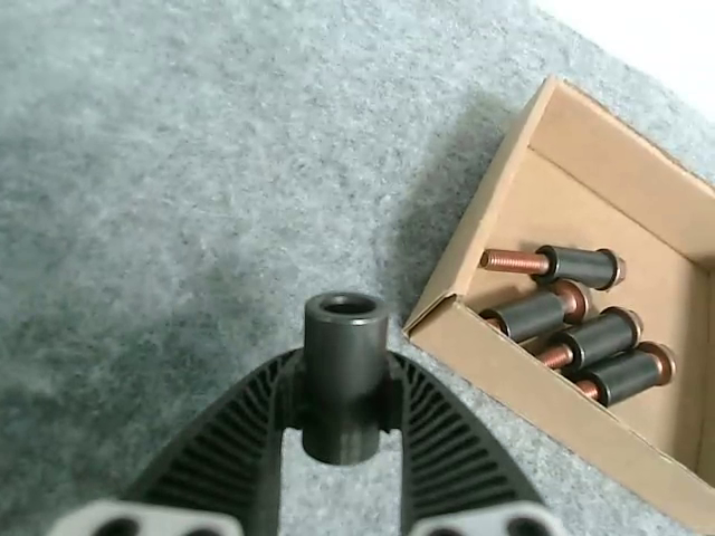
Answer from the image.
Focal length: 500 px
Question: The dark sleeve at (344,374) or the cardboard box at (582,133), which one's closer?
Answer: the dark sleeve

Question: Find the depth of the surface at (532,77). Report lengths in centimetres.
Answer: about 32.3 cm

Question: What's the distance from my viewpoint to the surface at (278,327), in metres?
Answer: about 0.179 m

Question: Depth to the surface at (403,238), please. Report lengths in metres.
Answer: about 0.220 m

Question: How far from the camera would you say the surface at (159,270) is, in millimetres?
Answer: about 172 mm

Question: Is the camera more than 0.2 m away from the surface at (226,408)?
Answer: nope

